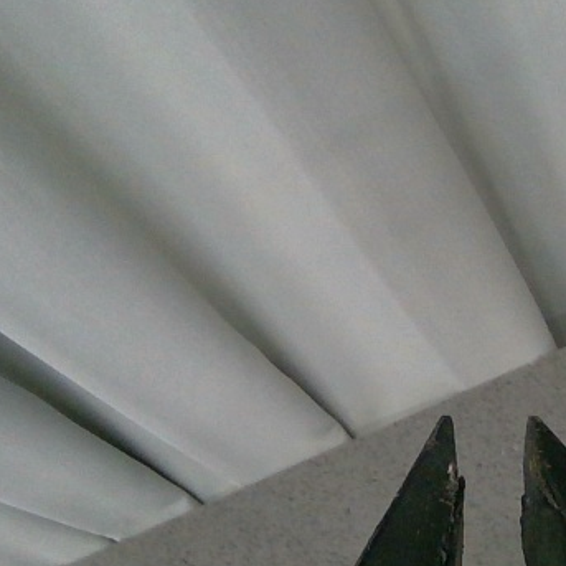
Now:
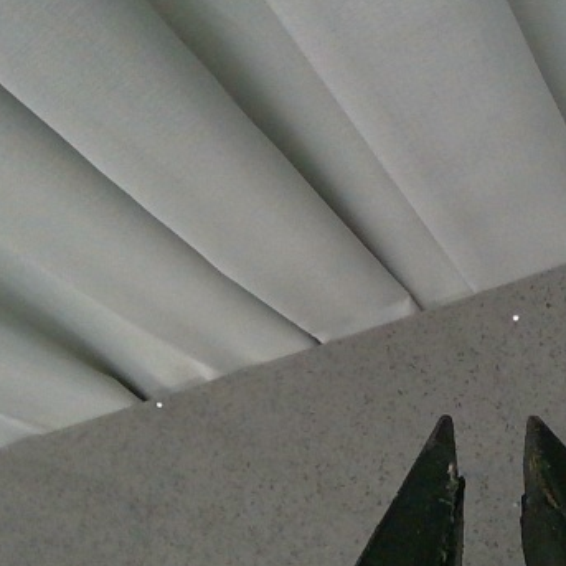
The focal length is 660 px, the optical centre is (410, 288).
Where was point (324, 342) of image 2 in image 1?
[116, 541]
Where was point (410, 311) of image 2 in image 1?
[185, 508]
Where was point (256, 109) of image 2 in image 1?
[11, 373]
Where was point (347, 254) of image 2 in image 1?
[113, 472]
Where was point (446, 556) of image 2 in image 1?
on the gripper
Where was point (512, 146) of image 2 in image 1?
[218, 388]
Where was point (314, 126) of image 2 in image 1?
[62, 380]
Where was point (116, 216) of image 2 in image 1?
out of view
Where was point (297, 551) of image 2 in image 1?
out of view
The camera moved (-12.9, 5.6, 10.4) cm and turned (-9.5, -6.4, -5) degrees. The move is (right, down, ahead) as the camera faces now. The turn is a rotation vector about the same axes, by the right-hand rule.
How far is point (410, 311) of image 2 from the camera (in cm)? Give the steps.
Match in image 1: (185, 508)
Lens distortion: small
With the camera's turn undone = (185, 508) rotated by (9.5, 6.4, 5) degrees = (259, 371)
Parallax in x = 259 - 410 = -151 px
Pixels from centre = 259 - 410 = -151 px
Depth = (focal length × move right - pixels from centre × move ahead) / parallax = (660 × (-12.9) - (-151) × 10.4) / (-151) = (-8514 - (-1570.4)) / (-151) = -6943.6 / (-151) = 46.0 cm
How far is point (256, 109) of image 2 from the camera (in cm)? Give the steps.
Match in image 1: (11, 373)
Lens distortion: small
With the camera's turn undone = (11, 373) rotated by (9.5, 6.4, 5) degrees = (106, 232)
Parallax in x = 106 - 256 = -150 px
Pixels from centre = 106 - 410 = -304 px
Depth = (focal length × move right - pixels from centre × move ahead) / parallax = (660 × (-12.9) - (-304) × 10.4) / (-150) = (-8514 - (-3161.6)) / (-150) = -5352.4 / (-150) = 35.7 cm
